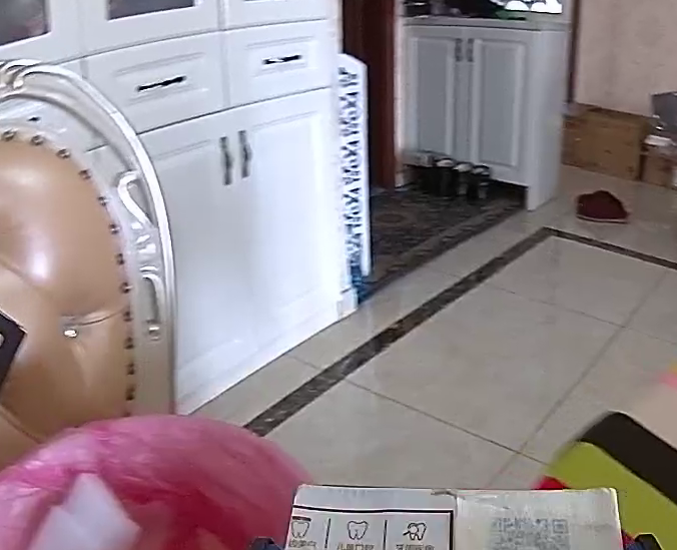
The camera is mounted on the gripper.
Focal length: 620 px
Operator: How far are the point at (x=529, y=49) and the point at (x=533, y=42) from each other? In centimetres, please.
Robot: That's roughly 4 cm.
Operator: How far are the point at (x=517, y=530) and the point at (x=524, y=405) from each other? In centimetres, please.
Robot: That's roughly 162 cm.
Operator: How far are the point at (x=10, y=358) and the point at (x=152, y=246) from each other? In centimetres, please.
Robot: That's roughly 47 cm.
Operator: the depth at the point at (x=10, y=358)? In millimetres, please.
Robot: 210 mm, roughly.
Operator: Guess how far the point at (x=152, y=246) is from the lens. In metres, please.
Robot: Its depth is about 0.66 m.
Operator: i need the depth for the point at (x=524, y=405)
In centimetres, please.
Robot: 163 cm.
